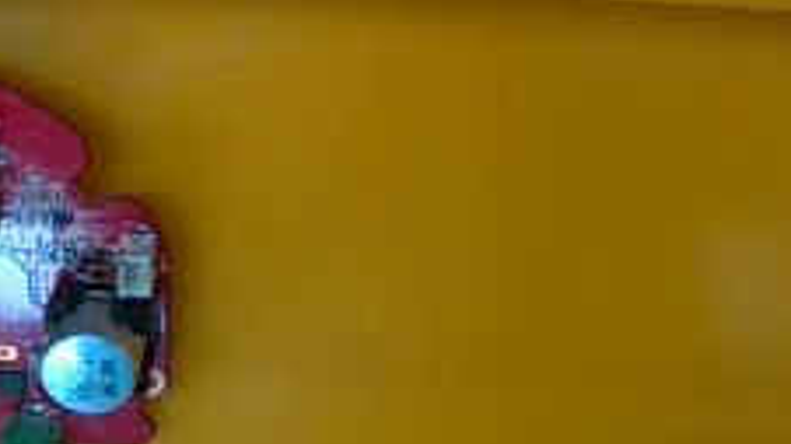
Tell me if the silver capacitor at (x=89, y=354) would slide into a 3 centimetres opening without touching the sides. Yep
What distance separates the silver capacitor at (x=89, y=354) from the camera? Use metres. Roughly 0.222 metres
